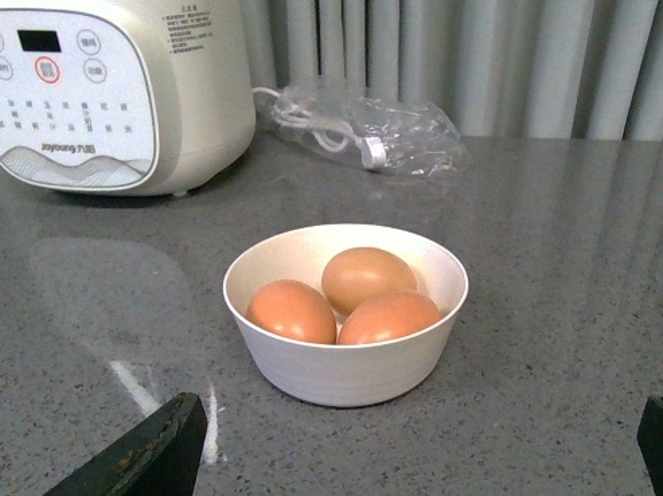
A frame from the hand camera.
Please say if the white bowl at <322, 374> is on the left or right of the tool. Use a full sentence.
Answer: With respect to the fingers, the white bowl at <322, 374> is located on the left.
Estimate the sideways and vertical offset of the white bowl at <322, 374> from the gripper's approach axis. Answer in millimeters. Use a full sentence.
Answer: Move the gripper 28 mm to the left and 75 mm down.
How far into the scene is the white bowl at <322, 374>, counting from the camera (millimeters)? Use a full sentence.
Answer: Measured from the camera, the white bowl at <322, 374> is 227 mm away.
